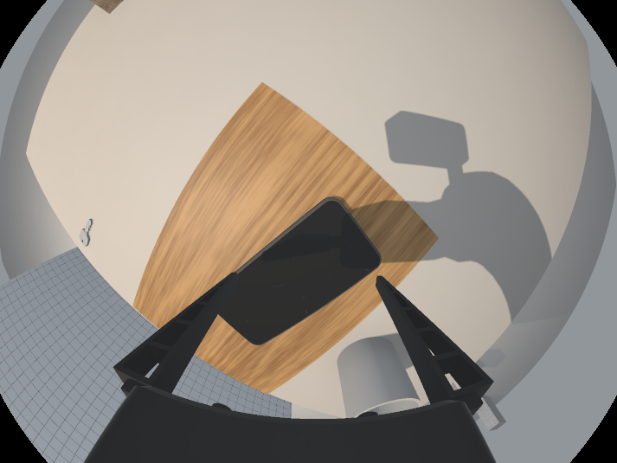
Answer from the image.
**Kindly provide the distance between the mug at (375,378) and the phone at (299,273). I need it in inches.**
4.6 inches

**How far do you reckon the key at (85,234) is from the spot at pixel (202,203) (inches)?**
7.4 inches

**In terms of distance from the camera, does the spot at pixel (376,61) exceed the key at (85,234)?**
no

**Could you estimate how far the phone at (299,273) is from the camera (inches)?**
6.9 inches

**Checking: how far is the spot at pixel (130,280) from my camera right now (inches)?**
7.3 inches

**Is the mug at (375,378) more than 3 inches from where the picture was taken?**
yes

**how much further back is the spot at pixel (255,354) compared to the spot at pixel (202,203)
I need it in inches.**
1.6 inches

